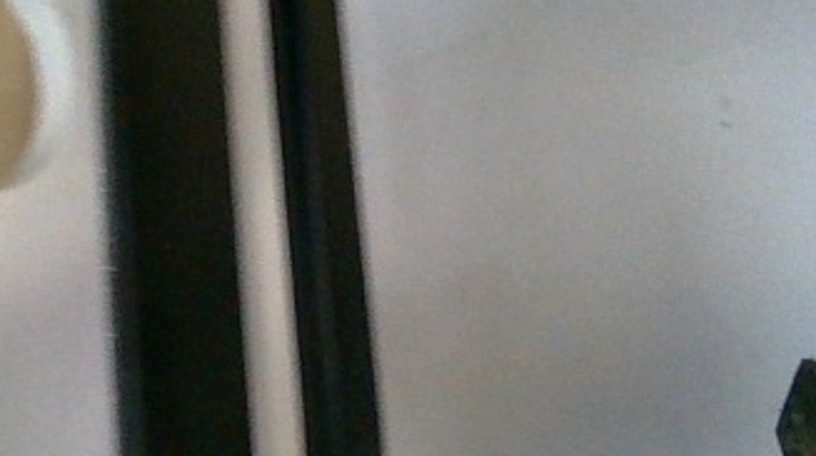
The side offset from the fingertips to the white-fronted wooden drawer seen at (560, 215) works out to 8.4 centimetres to the right.
Ignoring sideways offset, the white-fronted wooden drawer seen at (560, 215) is ahead of the fingertips along the gripper's axis by 19.0 centimetres.
